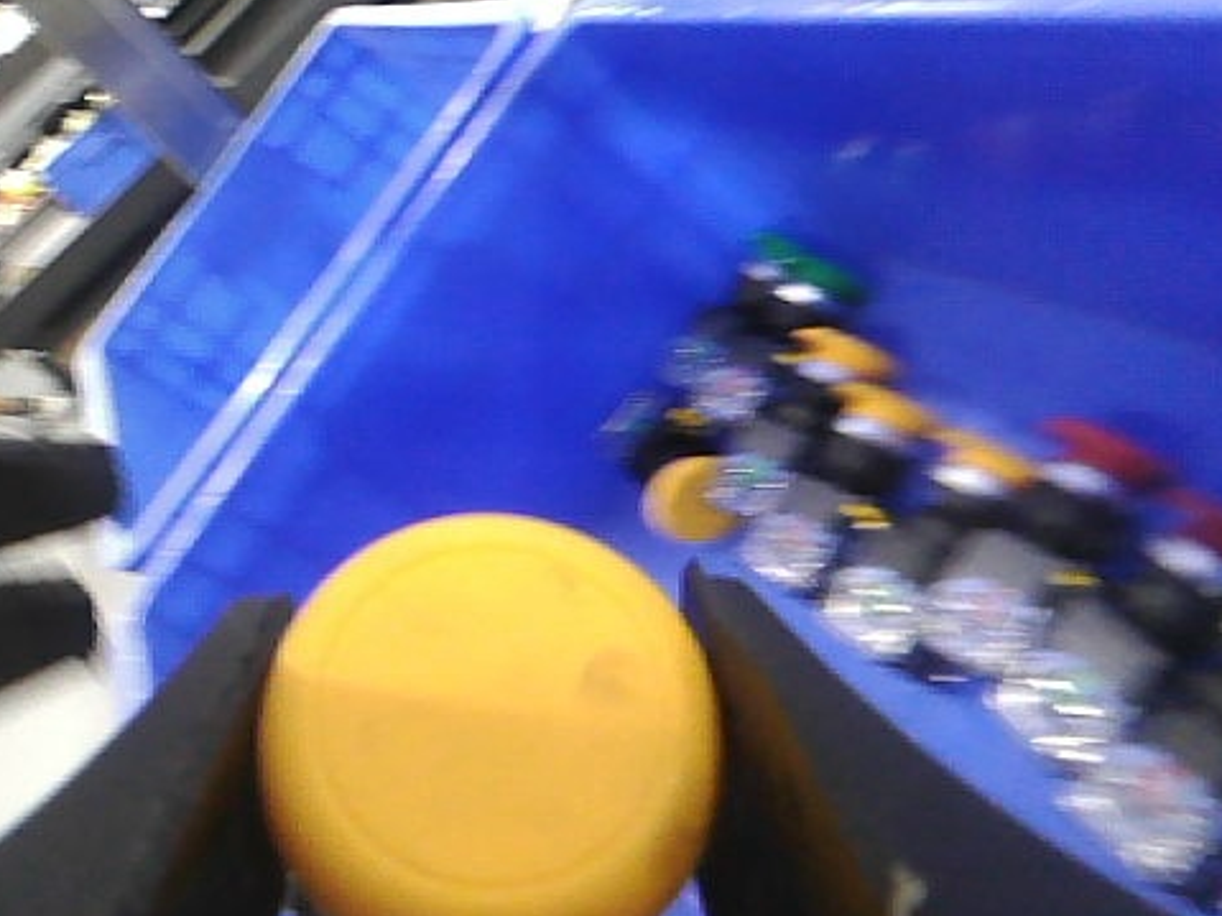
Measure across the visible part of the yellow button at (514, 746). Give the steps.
Physical size ≈ 3.5 cm
Opposite edges: (261, 746), (718, 746)
Size in the image = 718 − 261 = 457 px
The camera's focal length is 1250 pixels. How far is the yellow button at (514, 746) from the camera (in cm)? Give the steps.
Distance from the camera = focal length × physical size ÷ size in the image = 1250 × 3.5 ÷ 457 = 9.6 cm
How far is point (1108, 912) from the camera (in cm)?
6.5
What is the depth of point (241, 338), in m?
0.98
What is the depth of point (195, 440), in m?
0.90
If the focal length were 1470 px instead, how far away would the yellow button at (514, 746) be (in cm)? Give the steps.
Distance from the camera = focal length × physical size ÷ size in the image = 1470 × 3.5 ÷ 457 = 11.3 cm
